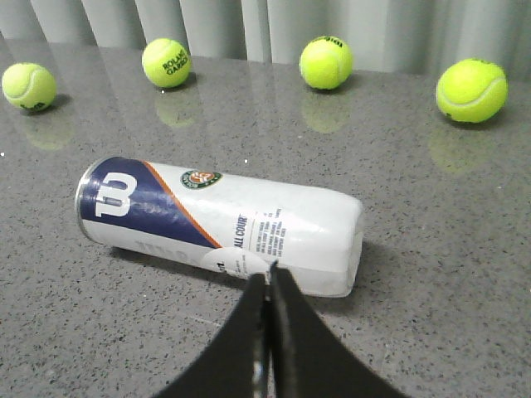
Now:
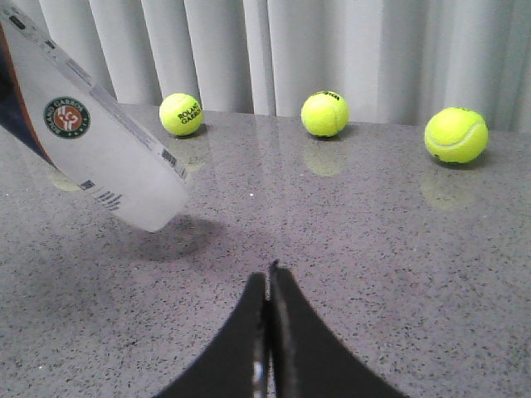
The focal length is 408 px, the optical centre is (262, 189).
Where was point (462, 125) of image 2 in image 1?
[480, 81]
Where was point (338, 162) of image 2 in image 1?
[340, 121]
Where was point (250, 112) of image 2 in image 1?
[244, 58]
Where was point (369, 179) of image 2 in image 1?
[374, 142]
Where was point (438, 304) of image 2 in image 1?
[448, 293]
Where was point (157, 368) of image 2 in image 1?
[147, 368]
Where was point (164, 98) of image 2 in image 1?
[148, 43]
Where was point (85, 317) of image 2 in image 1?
[68, 307]
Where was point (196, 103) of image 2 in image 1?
[182, 49]
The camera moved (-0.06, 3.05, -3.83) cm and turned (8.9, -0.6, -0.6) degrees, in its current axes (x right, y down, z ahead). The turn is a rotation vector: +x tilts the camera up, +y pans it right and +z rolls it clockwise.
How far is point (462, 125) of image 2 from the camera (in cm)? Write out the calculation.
Match in image 1: (480, 81)
Lens distortion: small
With the camera's turn undone = (480, 81) rotated by (-8.9, 0.6, 0.6) degrees = (480, 148)
Parallax in y = 148 - 125 = 23 px
Pixels from centre = 148 - 189 = -41 px
Depth = (focal length * move down - pixels from centre * move ahead) / parallax = (408 * 3.05 - (-41) * (-3.83)) / 23 = (1244.4 - 157.03) / 23 = 1087.37 / 23 = 47.3 cm
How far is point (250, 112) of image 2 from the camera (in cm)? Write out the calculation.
Match in image 1: (244, 58)
Lens distortion: small
With the camera's turn undone = (244, 58) rotated by (-8.9, 0.6, 0.6) degrees = (250, 125)
Parallax in y = 125 - 112 = 13 px
Pixels from centre = 125 - 189 = -64 px
Depth = (focal length * move down - pixels from centre * move ahead) / parallax = (408 * 3.05 - (-64) * (-3.83)) / 13 = (1244.4 - 245.12) / 13 = 999.28 / 13 = 76.9 cm
